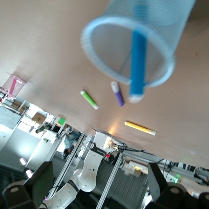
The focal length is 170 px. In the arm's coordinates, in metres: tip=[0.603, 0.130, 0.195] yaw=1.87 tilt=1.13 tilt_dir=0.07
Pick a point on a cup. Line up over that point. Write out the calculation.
Cup: pixel (103, 48)
Going straight down, the gripper lands at: (148, 65)
Gap right in the image ~ -0.052 m
Gap up in the image ~ 0.021 m
Image right, in the arm's axes = (cos(yaw), sin(yaw)) = (cos(1.87), sin(1.87)) = (-0.295, 0.956)
Image up, in the arm's axes = (-sin(yaw), cos(yaw)) = (-0.956, -0.295)
Move = gap right * image right + gap up * image up = -0.052 * (-0.295, 0.956) + 0.021 * (-0.956, -0.295) = (-0.005, -0.056) m
Goal = tip + move = (0.603, 0.130) + (-0.005, -0.056) = (0.598, 0.074) m
Length of the move = sqrt((-0.005)**2 + (-0.056)**2) = 0.056 m
Lined up to begin with (within 0.02 m)? 0.056 >= 0.02, so no
